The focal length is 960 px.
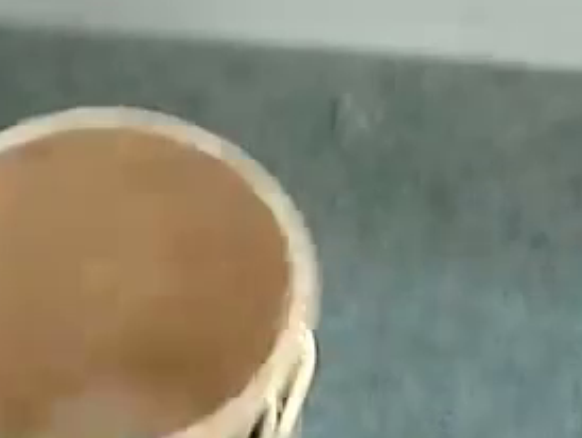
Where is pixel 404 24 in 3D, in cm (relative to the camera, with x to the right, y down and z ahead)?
(5.2, -8.9, 45.6)

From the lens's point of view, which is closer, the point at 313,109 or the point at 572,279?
the point at 572,279

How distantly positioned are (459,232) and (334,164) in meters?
0.06

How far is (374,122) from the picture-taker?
1.459 ft

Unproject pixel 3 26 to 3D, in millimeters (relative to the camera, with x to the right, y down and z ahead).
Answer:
(-146, -98, 486)

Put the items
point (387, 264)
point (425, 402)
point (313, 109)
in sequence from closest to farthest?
point (425, 402), point (387, 264), point (313, 109)

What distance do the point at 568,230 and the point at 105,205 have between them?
0.26 metres

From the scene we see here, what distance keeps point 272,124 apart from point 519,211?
0.12 m

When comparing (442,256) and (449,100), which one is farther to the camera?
(449,100)

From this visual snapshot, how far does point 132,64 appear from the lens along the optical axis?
1.540ft

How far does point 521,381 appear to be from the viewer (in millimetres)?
372

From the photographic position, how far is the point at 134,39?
47.8 centimetres

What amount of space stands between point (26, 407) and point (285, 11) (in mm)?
277

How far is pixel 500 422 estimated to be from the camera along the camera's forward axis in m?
0.36

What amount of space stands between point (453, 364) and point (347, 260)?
0.06m

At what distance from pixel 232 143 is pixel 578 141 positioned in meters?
0.15

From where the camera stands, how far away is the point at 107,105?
45.6cm

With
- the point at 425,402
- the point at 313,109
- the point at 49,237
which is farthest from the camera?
the point at 313,109

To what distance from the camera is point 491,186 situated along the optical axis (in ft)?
1.39

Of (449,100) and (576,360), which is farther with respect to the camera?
(449,100)

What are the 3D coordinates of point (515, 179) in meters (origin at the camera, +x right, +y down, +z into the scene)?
(0.096, -0.016, 0.425)

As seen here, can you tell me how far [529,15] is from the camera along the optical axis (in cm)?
44.2

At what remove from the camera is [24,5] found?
47.9cm
